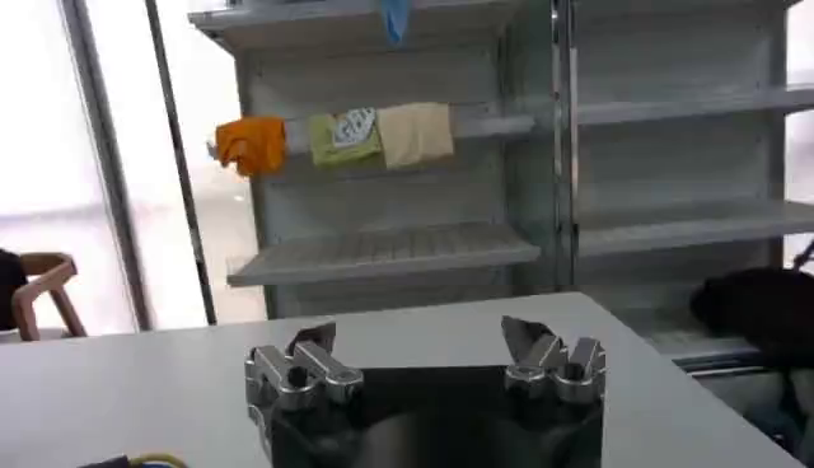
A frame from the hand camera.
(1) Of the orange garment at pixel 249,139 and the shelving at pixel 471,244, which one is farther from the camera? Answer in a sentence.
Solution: The shelving sits farther back.
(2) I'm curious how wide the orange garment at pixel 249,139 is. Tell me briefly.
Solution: Best guess: 182 mm.
